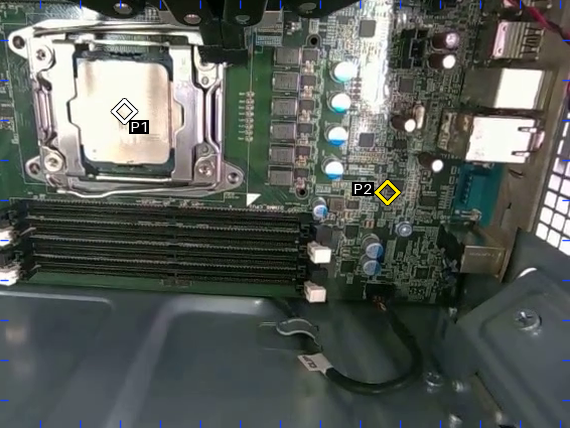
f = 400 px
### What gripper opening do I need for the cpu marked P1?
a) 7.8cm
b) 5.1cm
b

